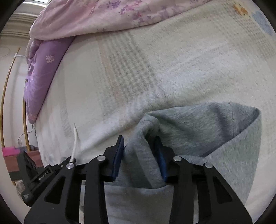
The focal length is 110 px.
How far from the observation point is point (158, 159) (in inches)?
3.36

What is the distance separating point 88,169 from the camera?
0.203ft

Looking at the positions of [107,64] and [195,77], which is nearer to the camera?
[195,77]

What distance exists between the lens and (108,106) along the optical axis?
0.176 m

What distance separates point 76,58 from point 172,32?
0.260 meters

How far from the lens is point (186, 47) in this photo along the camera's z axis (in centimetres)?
11.4

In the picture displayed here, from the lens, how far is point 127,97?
0.158m

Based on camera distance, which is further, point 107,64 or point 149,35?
point 107,64

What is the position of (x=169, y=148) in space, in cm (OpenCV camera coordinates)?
(2.8, 3.3, 9.0)

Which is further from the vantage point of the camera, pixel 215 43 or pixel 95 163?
pixel 215 43

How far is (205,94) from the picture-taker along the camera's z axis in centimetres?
10.7

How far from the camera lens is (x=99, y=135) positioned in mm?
182

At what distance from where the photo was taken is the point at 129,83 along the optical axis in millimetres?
156

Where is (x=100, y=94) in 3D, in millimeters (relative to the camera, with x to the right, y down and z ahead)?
(-70, -33, 185)

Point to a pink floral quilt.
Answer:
(107, 15)

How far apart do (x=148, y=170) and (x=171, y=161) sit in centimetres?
2.4

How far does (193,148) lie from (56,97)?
0.431 metres

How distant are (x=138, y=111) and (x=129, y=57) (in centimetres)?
9.0

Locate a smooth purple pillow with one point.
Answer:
(41,72)
